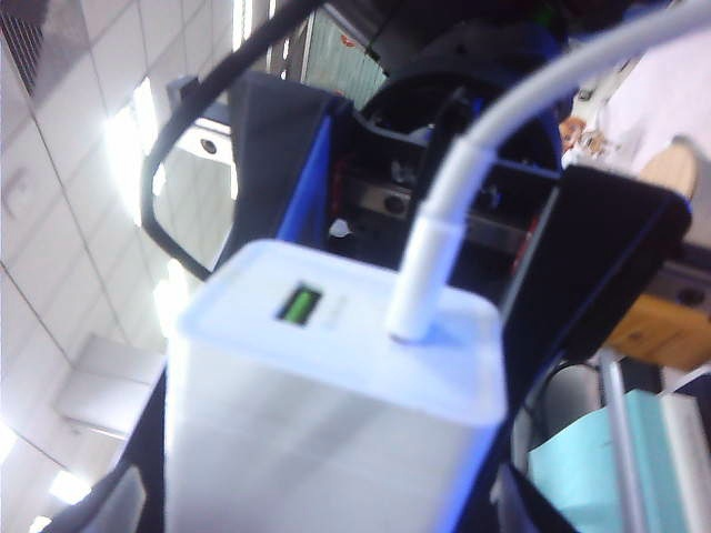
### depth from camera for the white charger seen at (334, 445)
about 2.5 inches

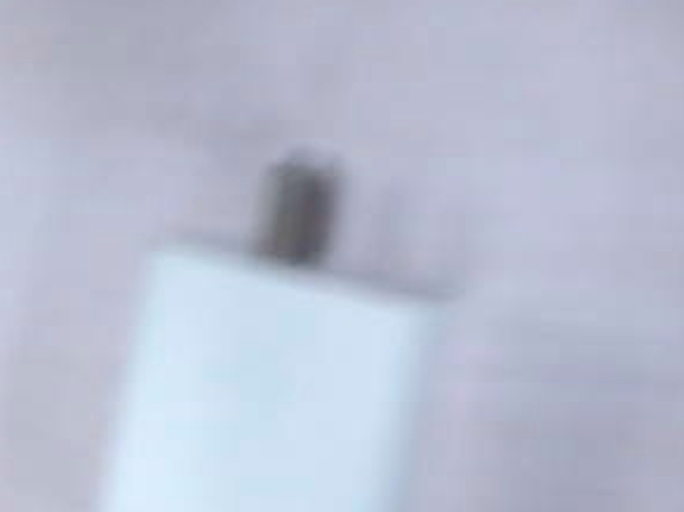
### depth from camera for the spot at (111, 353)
about 7.6 inches

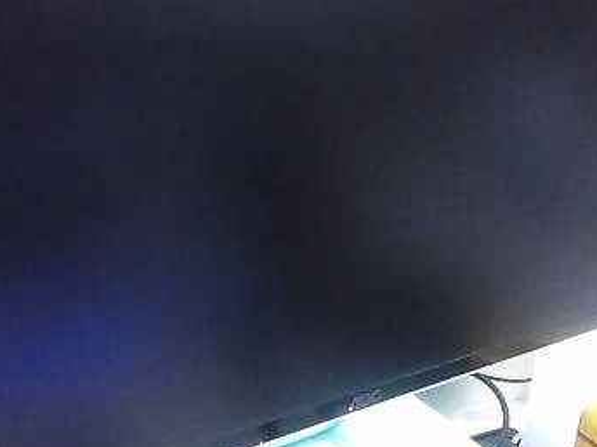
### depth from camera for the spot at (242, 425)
about 17.0 inches

